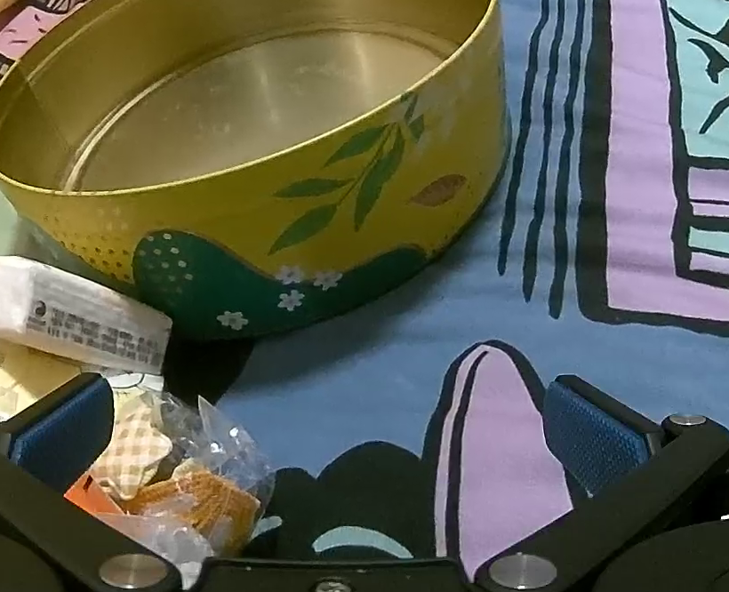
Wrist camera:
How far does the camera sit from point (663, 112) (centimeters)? 30.6cm
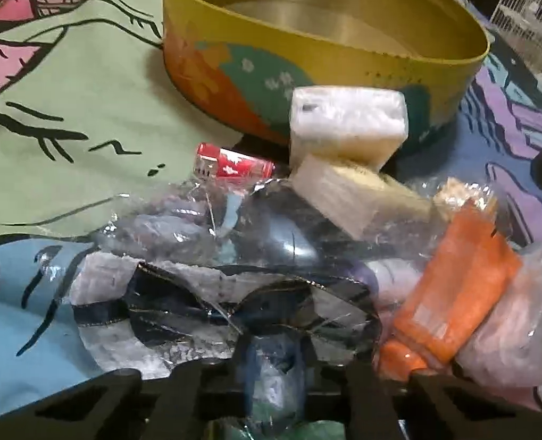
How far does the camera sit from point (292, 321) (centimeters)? 14.8cm
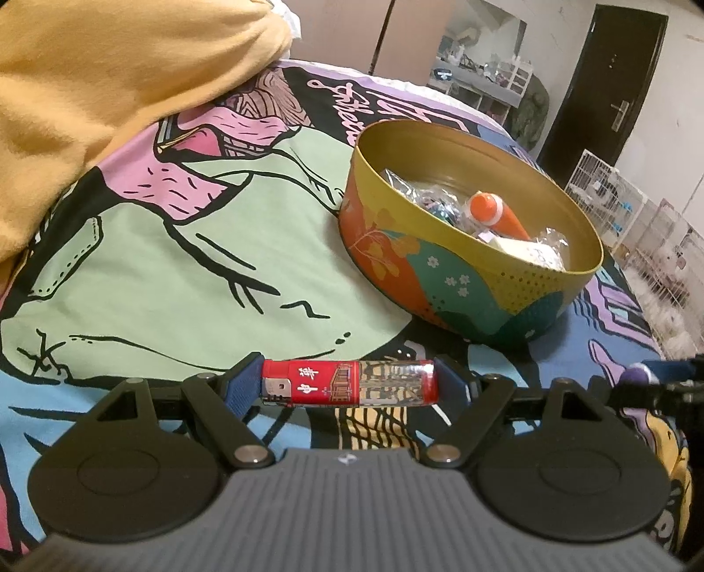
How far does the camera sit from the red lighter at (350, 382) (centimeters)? 13.4cm
